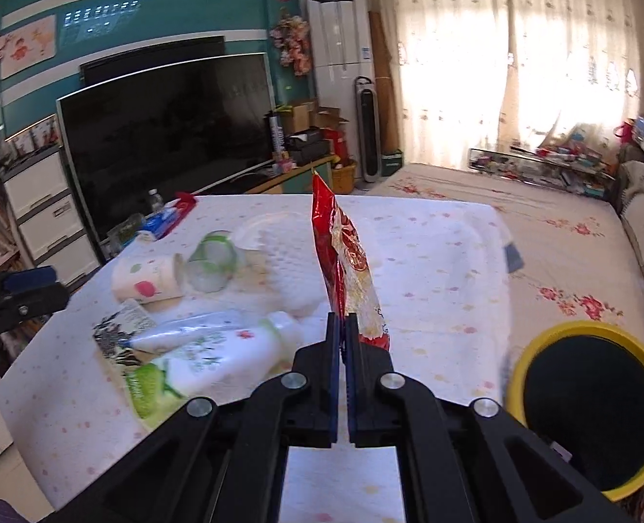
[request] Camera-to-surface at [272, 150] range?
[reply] About 208 cm
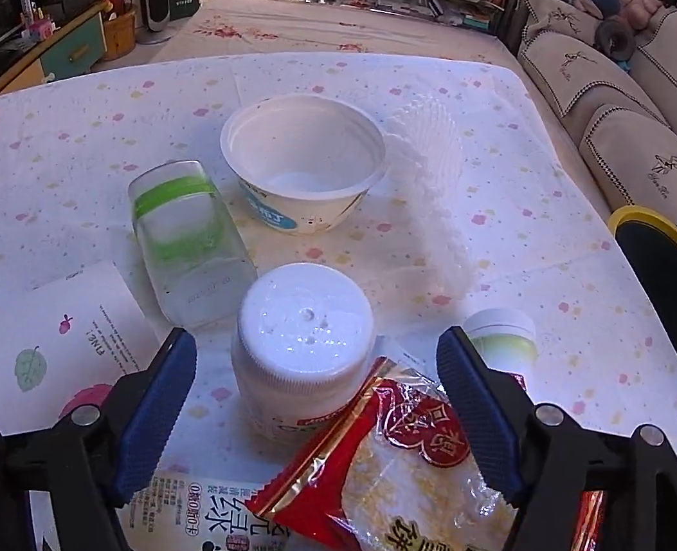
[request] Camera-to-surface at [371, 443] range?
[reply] About 12 cm
